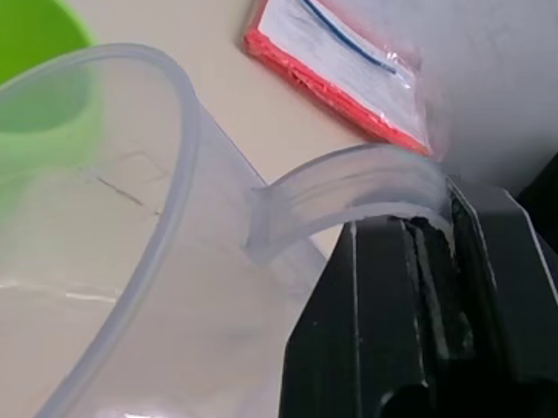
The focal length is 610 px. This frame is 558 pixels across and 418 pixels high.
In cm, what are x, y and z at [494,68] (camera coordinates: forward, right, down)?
(72.0, 26.8, -17.6)

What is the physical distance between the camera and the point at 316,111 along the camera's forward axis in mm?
570

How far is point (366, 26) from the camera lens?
2.264 feet

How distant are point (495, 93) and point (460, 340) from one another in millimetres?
748

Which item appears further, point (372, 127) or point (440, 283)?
point (372, 127)

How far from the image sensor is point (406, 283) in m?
0.06

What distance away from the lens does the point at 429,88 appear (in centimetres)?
74.3

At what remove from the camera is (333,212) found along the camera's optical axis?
0.267 ft

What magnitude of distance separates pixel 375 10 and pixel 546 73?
0.784 feet

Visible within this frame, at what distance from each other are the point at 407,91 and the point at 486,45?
11.8 centimetres

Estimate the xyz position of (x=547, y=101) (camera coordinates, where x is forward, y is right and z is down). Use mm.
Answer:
(746, 351, -142)

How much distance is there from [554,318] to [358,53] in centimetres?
62.3

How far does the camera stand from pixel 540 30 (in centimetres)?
68.3

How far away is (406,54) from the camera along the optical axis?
0.71 meters

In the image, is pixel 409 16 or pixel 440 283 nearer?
pixel 440 283

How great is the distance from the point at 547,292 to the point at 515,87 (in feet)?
2.46

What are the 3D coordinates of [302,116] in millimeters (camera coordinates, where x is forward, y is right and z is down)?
(547, 23, -84)

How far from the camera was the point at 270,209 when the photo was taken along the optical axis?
0.10 metres

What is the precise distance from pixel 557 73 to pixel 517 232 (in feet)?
2.46

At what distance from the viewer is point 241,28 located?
22.21 inches
